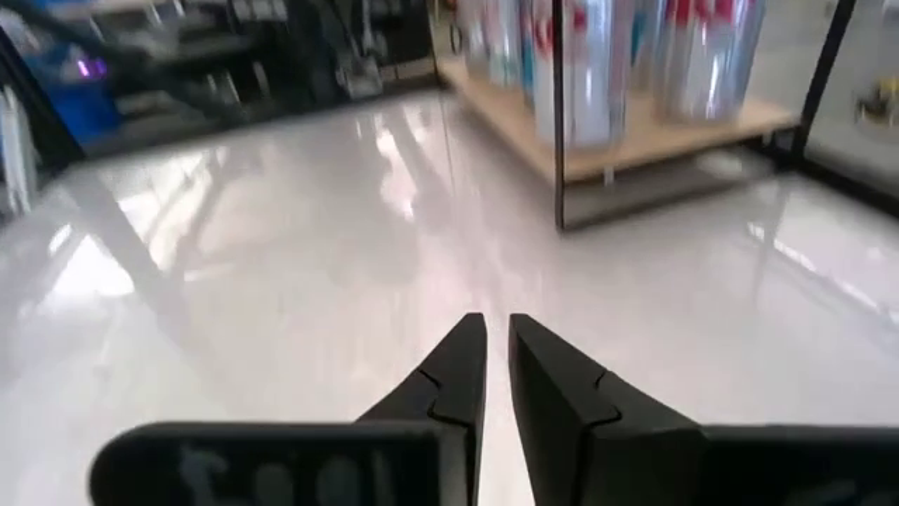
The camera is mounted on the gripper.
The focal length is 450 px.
### How would you describe where the Red Bull can seen at (594, 93) is, relative to the fingers, on all three gripper axes in cm?
right: 8.5 cm, up: 5.0 cm, forward: 23.2 cm

